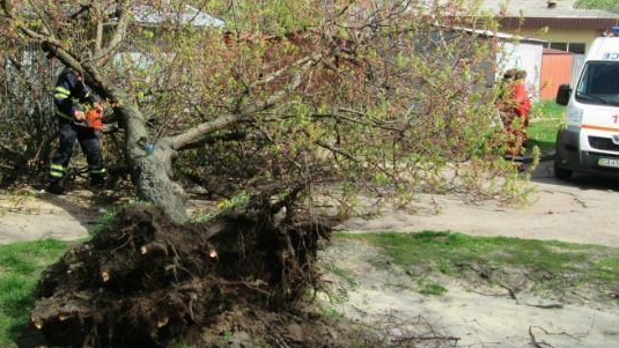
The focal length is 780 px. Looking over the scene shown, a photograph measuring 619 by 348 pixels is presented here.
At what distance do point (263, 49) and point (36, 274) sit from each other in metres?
3.93

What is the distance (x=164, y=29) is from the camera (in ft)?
31.7

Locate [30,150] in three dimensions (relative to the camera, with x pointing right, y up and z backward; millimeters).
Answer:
(-3567, 297, -9795)

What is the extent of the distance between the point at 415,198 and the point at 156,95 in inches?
137

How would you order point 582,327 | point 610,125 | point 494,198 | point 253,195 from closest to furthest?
point 253,195, point 582,327, point 494,198, point 610,125

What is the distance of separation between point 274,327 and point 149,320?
81cm

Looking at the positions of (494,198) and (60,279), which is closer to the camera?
(60,279)

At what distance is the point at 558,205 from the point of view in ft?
37.6

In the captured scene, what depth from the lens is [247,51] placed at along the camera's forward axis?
28.7 feet

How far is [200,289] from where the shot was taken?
4401 millimetres

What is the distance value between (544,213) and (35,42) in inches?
274

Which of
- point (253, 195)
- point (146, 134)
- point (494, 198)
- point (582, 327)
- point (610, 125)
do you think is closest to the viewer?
point (253, 195)

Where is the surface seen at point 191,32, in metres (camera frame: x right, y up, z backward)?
(-1.44, 1.72, -9.45)

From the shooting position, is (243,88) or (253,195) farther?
(243,88)

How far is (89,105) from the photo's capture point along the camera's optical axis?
886cm

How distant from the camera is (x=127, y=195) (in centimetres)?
969

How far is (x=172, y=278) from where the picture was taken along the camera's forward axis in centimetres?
439

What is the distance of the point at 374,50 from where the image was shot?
8.96 metres

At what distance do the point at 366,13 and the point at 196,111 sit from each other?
2.29 meters

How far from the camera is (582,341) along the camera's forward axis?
5.79 metres

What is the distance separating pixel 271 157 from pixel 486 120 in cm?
248

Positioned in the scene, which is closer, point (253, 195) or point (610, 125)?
point (253, 195)

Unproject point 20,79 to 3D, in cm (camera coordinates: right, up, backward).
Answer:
(-365, 120, -965)
